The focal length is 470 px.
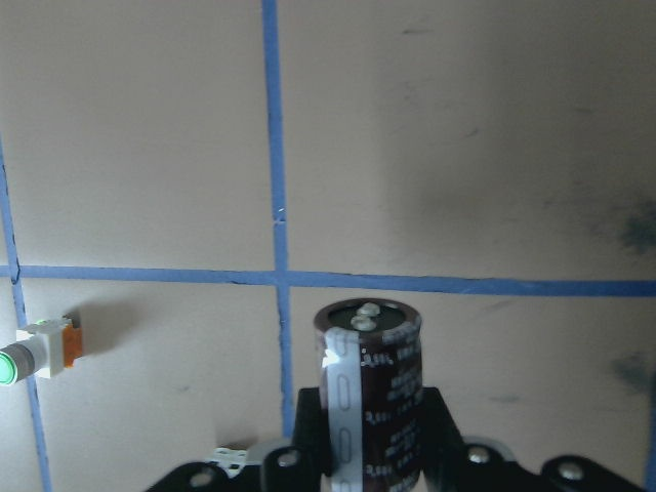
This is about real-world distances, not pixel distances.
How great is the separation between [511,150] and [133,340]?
30.8cm

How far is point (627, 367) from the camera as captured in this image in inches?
11.26

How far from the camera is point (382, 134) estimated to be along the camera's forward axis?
0.980 ft

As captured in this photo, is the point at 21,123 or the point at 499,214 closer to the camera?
the point at 499,214

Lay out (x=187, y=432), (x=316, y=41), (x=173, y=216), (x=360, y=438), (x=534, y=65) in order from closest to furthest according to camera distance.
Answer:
(x=360, y=438)
(x=534, y=65)
(x=316, y=41)
(x=173, y=216)
(x=187, y=432)

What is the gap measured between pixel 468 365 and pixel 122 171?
281 mm

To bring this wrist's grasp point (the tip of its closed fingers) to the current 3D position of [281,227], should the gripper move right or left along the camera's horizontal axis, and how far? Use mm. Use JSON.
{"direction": "left", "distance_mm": 47}

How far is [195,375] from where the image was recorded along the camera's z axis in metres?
0.36

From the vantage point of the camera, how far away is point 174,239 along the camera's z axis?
348 mm

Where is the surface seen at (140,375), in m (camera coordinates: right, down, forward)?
(-0.152, 0.104, 0.377)

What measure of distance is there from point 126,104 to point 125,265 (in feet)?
0.39

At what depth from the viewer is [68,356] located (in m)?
0.37

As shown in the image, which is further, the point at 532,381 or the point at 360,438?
the point at 532,381

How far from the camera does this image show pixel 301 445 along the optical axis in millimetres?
120

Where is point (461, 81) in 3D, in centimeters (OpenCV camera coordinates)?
(7.7, -9.7, 28.2)

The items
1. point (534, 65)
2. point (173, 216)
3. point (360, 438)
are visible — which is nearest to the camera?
point (360, 438)

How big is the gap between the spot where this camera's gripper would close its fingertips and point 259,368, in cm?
20.2

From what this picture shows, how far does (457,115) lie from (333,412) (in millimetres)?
211

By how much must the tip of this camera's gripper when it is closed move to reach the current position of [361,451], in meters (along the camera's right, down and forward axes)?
(-0.004, -0.002, -0.030)

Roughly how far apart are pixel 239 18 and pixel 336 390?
26.6 centimetres

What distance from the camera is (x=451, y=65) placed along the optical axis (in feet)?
0.93

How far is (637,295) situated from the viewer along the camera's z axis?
27.8 cm

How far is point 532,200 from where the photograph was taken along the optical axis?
28.4 cm

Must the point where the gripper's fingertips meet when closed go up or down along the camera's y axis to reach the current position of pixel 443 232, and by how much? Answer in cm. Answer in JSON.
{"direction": "up", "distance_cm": 6.7}

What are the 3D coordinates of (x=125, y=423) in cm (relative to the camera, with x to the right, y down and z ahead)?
(-17.0, 14.7, 39.0)

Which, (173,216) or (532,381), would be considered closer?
(532,381)

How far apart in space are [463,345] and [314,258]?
114 mm
